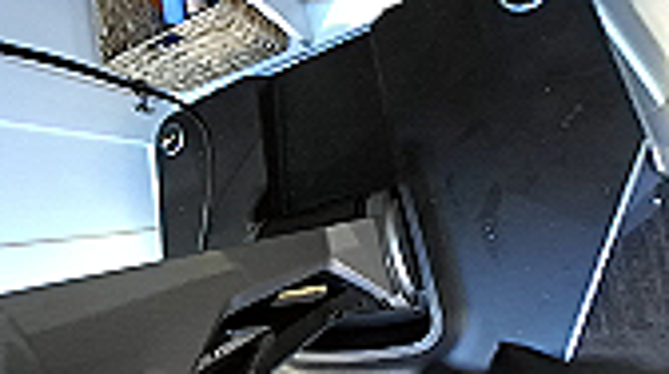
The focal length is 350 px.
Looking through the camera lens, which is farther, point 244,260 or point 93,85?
point 93,85

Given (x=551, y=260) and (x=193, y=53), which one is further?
(x=193, y=53)

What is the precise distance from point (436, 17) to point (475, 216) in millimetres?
247

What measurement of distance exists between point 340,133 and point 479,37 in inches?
8.19

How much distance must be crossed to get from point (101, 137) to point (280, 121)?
38.0 cm

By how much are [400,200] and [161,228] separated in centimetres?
42.3

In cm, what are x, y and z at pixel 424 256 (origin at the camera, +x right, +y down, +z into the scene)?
(10.3, 6.9, 36.1)

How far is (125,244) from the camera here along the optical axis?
0.669 m

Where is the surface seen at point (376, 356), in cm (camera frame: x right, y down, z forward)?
(5.6, 18.1, 37.9)

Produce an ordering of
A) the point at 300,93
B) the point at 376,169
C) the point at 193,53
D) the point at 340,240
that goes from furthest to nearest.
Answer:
the point at 193,53 → the point at 300,93 → the point at 376,169 → the point at 340,240

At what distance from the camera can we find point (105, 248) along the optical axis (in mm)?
636

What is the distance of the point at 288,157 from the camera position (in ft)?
1.738

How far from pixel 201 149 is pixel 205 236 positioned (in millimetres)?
144

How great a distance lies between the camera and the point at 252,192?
513mm

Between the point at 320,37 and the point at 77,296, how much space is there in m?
0.681

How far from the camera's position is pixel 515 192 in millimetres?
362

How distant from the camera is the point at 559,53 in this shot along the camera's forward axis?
36.1cm

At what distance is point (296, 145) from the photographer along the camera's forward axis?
0.528 meters

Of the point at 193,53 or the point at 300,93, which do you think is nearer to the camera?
the point at 300,93

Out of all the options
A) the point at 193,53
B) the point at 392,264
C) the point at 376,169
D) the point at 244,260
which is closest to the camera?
the point at 244,260

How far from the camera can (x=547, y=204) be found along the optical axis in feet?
1.143

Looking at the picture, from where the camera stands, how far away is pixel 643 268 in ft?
1.824

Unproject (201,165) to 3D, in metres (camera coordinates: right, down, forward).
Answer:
(-0.202, -0.041, 0.567)
